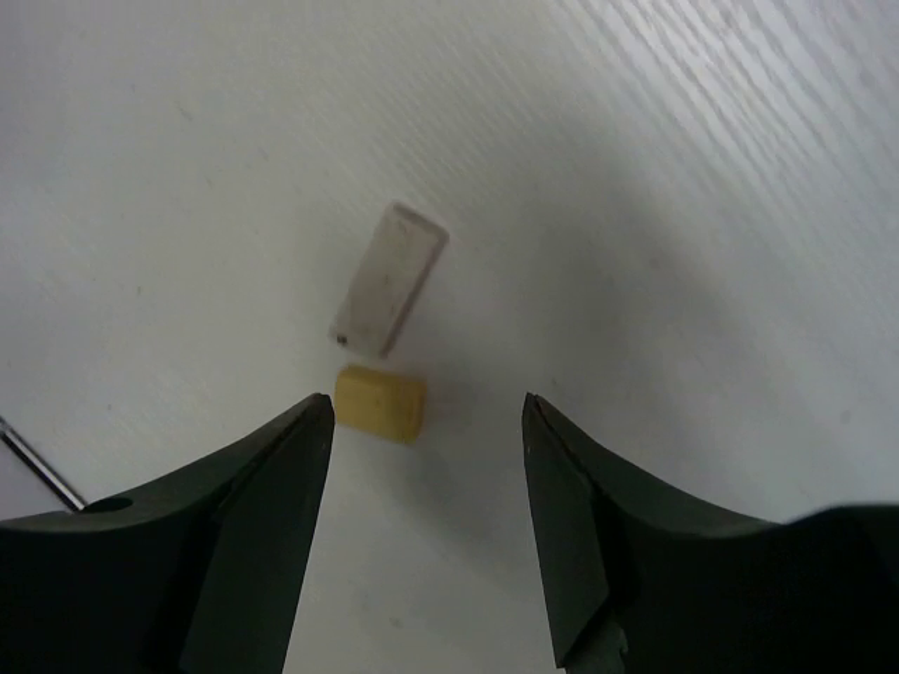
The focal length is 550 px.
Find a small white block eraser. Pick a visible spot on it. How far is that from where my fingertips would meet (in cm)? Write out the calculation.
Where the fingertips would meet: pixel (426, 406), depth ≈ 14.9 cm
Small white block eraser: pixel (408, 245), depth ≈ 17.9 cm
Forward = object depth - fingertip depth = 17.9 - 14.9 = 3.0 cm
Right of the fingertips ≈ -0.7 cm
Down from the fingertips ≈ -4.9 cm
Total distance = √(forward² + right² + down²) = √(3.0² + (-0.7)² + (-4.9)²) = 5.8 cm
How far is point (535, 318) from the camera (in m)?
0.187
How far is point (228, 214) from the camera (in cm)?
20.6
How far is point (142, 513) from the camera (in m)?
0.070
